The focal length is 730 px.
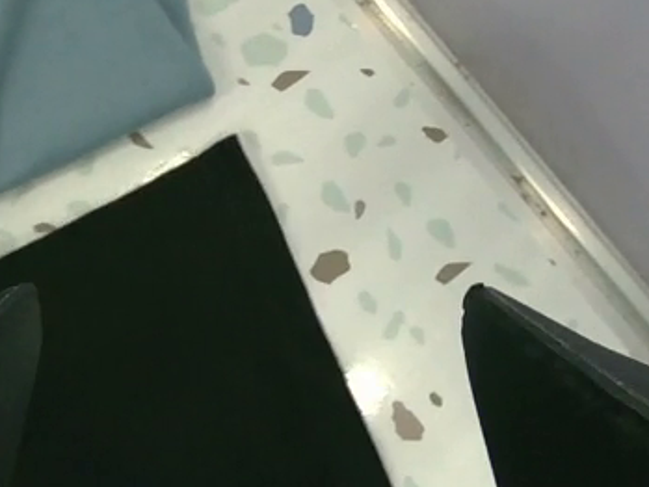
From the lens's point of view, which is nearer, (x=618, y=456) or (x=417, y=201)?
(x=618, y=456)

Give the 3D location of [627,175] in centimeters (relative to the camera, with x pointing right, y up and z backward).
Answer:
(14.2, 3.2, -35.6)

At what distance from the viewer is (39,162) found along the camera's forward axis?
0.297 m

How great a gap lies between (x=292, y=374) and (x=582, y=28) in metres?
0.195

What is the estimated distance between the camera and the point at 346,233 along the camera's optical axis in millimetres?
346

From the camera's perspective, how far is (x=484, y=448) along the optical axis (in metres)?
0.354

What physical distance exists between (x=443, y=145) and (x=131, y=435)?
199 millimetres

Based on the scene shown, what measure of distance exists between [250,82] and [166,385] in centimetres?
14.4

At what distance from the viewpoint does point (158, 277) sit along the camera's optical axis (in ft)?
1.058

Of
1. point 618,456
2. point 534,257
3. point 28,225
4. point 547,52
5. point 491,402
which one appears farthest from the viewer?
point 534,257

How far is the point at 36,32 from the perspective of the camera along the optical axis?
28.7 centimetres

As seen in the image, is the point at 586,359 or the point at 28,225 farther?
the point at 28,225

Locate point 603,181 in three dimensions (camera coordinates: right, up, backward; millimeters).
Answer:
(136, 31, -370)

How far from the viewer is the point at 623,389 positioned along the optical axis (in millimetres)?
96

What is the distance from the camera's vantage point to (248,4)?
34.2cm

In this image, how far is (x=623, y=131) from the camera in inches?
13.37

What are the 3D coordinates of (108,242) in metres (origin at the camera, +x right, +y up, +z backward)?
(-0.096, 0.000, -0.318)

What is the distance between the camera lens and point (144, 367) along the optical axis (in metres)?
0.318

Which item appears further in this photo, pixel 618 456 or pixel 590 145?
pixel 590 145

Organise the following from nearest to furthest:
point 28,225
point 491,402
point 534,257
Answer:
point 491,402 → point 28,225 → point 534,257

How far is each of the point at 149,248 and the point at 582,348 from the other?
240 mm

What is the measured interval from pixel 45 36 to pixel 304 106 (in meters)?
0.121

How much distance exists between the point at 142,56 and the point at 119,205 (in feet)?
0.218
